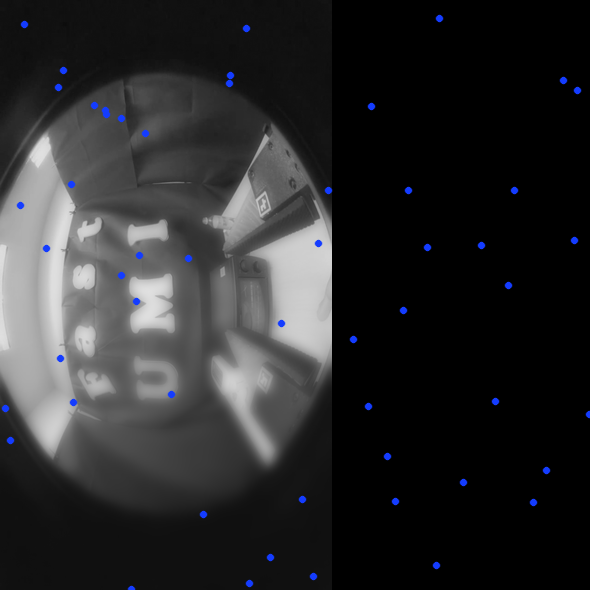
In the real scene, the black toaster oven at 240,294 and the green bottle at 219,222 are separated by 0.350 m, point to point.
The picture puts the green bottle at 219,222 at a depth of 0.557 m.
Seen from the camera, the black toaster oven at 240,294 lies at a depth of 0.373 m.
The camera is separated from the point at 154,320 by 0.896 m.
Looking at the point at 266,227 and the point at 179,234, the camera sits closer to the point at 266,227.
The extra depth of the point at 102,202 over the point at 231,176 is 0.194 m.
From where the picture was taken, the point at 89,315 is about 0.951 m away.
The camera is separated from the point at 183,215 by 0.937 m.
